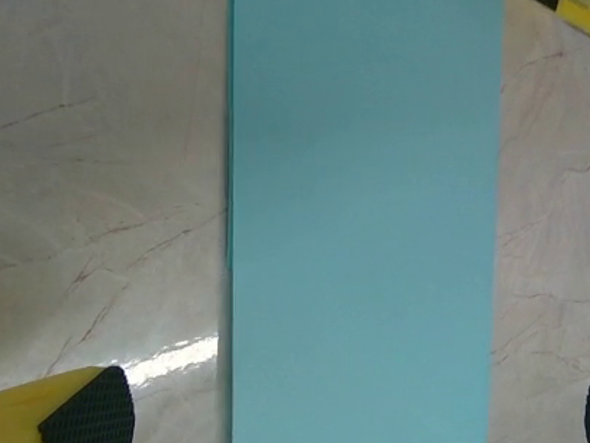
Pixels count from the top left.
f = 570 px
Question: Tell me the distance between the camera and pixel (92, 417).
A: 41 mm
B: 86 mm
C: 183 mm
D: 388 mm
Answer: B: 86 mm

Question: Tell me the distance between the camera and pixel (308, 401).
A: 248 mm
B: 156 mm
Answer: B: 156 mm

Question: Tell me the distance between the camera and the paper at (361, 194).
A: 70 mm
B: 151 mm
C: 223 mm
D: 103 mm
Answer: B: 151 mm

Question: Tell me the distance between the camera and pixel (0, 262).
A: 62 mm
B: 106 mm
C: 21 mm
D: 36 mm
Answer: B: 106 mm

